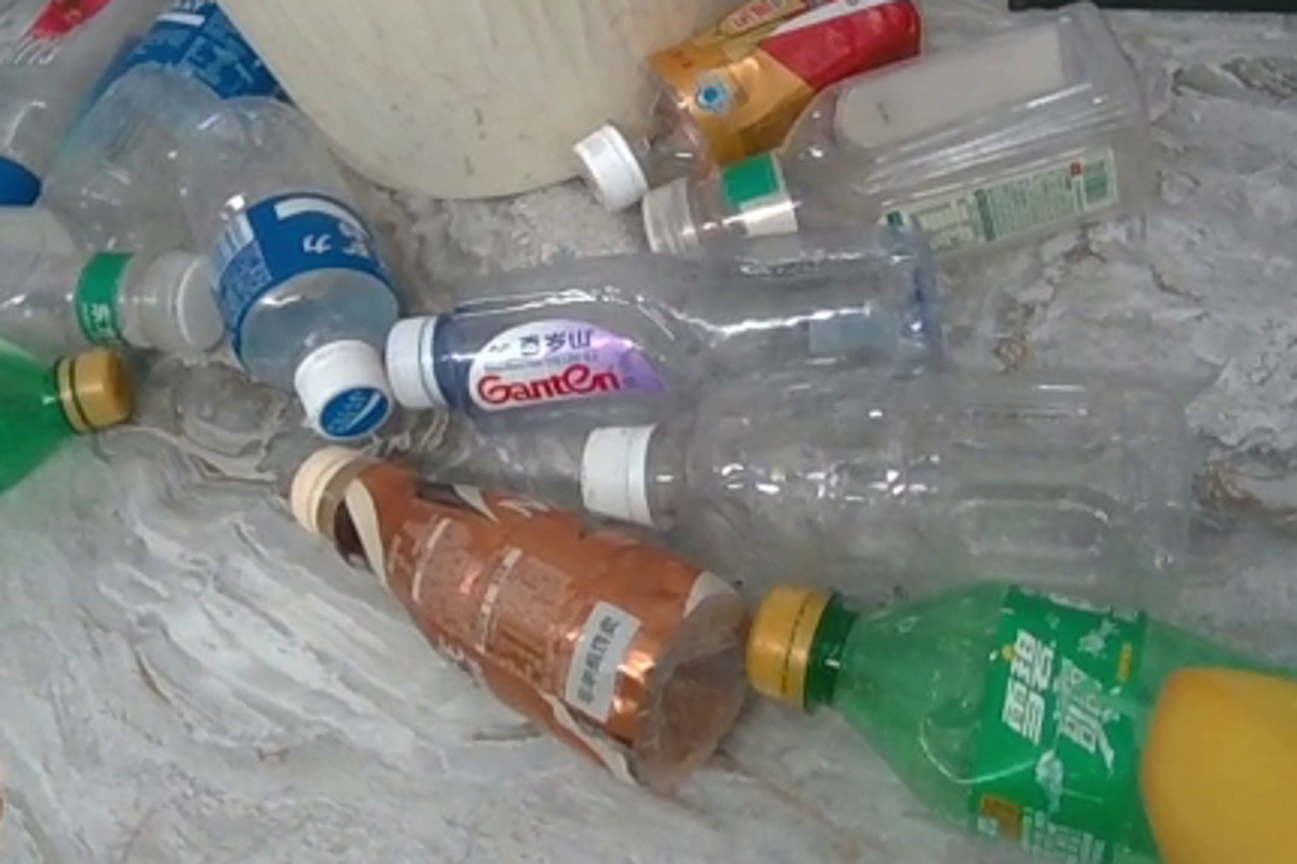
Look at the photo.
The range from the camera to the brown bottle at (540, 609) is 31.0 centimetres.
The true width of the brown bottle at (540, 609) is 5.1 centimetres.
